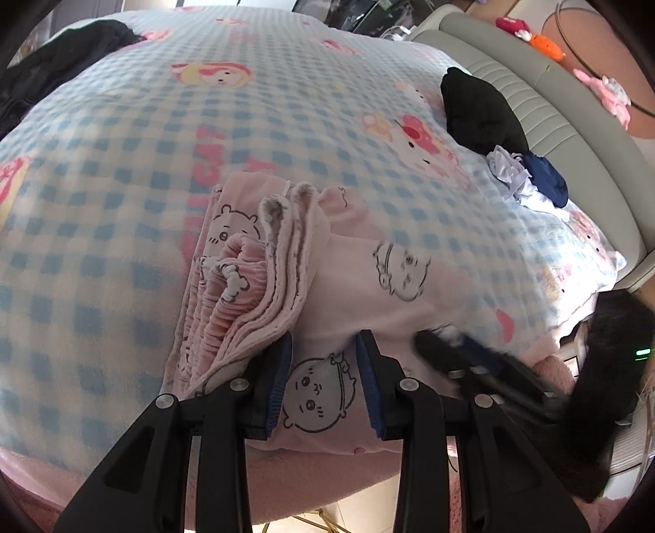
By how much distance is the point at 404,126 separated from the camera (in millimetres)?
344

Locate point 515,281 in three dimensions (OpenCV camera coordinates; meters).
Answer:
(0.225, 0.012, 0.230)

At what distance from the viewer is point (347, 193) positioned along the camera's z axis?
172mm

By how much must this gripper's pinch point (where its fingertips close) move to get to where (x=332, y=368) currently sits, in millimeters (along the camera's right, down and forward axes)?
(6, 12, -15)

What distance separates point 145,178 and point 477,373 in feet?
0.734

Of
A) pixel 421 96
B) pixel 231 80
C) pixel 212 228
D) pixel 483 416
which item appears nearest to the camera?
pixel 483 416

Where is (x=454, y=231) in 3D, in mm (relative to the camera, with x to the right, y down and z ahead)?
(130, -39, 220)

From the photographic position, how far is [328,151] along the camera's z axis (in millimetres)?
209

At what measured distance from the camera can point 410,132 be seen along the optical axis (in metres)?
0.341

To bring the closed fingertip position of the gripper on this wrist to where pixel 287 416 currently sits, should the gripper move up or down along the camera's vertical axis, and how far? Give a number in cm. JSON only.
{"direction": "down", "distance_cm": 3.0}

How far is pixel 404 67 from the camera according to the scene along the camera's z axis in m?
0.554

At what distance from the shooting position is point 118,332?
0.084 meters

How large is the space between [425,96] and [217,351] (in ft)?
2.275

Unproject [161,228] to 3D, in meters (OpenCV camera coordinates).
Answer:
(-0.088, -0.024, 0.116)

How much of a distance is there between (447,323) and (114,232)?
0.706ft

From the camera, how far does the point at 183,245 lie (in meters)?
0.118

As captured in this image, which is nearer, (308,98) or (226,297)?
(226,297)

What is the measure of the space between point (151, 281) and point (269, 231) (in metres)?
0.063

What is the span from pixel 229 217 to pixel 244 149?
0.080 metres

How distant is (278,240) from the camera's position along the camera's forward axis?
0.101 meters

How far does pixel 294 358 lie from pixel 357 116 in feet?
1.012

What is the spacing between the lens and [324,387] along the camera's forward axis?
0.111 m

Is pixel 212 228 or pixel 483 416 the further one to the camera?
pixel 212 228

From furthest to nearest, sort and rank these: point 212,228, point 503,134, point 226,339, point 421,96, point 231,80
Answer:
point 421,96 > point 503,134 > point 231,80 > point 212,228 > point 226,339

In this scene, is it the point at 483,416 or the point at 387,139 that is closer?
the point at 483,416

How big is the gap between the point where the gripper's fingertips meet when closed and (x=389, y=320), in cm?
3.9

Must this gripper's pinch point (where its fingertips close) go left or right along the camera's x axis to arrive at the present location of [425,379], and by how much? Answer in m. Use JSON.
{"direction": "right", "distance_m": 0.063}
